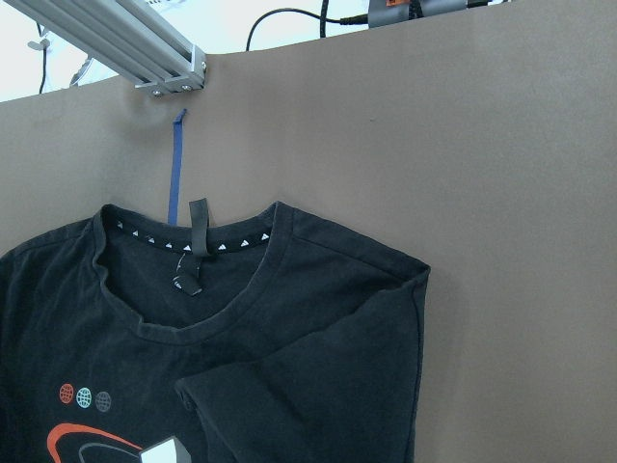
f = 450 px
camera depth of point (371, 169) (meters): 0.349
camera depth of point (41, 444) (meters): 0.415
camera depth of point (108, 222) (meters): 0.424
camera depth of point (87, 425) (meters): 0.401
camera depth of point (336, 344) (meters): 0.323
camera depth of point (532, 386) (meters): 0.288
